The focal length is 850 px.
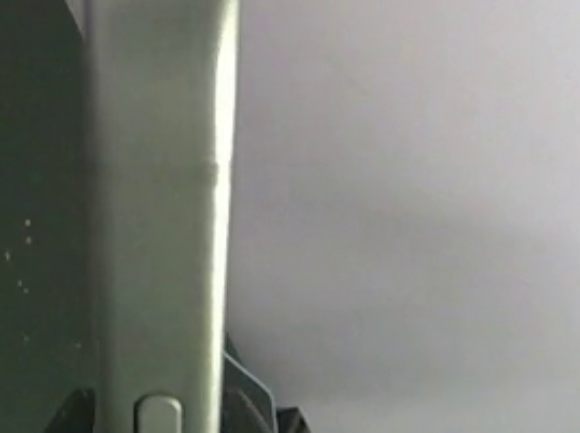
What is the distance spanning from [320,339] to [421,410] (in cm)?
11.9

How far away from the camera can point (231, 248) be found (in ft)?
2.886

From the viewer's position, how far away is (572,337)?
0.831 meters

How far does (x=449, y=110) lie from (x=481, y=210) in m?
0.096

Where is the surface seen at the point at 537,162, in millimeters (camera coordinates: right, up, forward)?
(216, 50, 791)

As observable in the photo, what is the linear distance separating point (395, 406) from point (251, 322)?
0.164 metres

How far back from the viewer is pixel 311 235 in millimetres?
857

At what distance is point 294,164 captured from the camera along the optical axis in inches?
33.08

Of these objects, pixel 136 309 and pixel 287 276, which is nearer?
pixel 136 309

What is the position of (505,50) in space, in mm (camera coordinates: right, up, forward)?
(186, 146, 769)

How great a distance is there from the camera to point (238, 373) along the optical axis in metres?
0.789

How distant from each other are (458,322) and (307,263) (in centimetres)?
15.1

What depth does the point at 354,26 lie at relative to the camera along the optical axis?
0.790 metres

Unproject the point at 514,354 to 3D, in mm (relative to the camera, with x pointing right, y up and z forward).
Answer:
(205, -127, 849)

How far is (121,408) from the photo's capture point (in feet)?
0.206

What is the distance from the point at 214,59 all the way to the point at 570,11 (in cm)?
75.3

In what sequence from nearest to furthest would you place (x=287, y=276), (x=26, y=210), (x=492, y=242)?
(x=26, y=210), (x=492, y=242), (x=287, y=276)

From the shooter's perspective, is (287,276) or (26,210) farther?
(287,276)

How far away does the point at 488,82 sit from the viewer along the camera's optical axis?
780mm

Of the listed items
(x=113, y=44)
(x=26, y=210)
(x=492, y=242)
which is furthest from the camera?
(x=492, y=242)

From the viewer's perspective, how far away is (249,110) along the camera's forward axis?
2.735 ft

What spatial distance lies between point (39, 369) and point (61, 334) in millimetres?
38
